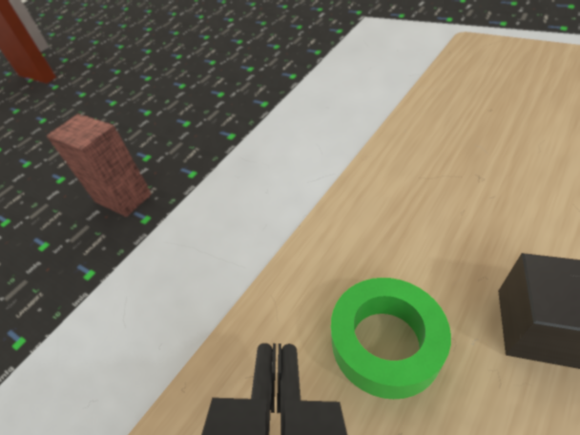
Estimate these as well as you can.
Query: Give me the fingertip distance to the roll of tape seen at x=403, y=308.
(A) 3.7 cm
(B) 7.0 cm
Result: B
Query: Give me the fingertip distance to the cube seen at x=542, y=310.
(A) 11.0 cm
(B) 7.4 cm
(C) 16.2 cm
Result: A
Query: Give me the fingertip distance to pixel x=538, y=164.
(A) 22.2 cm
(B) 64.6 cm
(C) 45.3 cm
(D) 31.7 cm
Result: A
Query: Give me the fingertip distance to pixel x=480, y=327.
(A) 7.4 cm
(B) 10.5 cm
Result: B
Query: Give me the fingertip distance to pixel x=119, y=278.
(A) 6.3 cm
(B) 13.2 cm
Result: B
